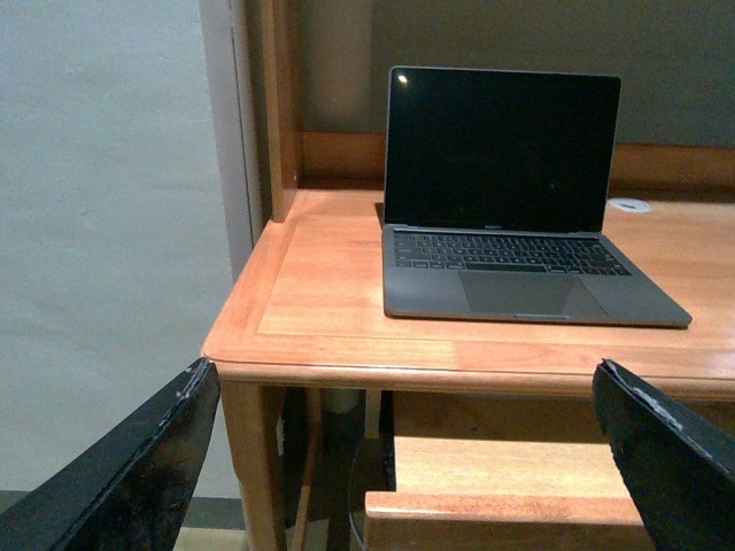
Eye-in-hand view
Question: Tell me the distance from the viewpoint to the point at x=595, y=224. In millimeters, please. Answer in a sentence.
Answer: The point at x=595, y=224 sits about 605 mm away.

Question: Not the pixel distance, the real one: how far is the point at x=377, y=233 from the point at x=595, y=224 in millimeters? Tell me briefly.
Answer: Somewhere around 291 mm.

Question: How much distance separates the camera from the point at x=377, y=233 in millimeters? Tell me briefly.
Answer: 589 mm or so.

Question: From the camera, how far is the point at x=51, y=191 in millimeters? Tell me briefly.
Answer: Close to 601 mm.

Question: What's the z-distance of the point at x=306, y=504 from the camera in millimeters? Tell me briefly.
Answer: 883 mm or so.

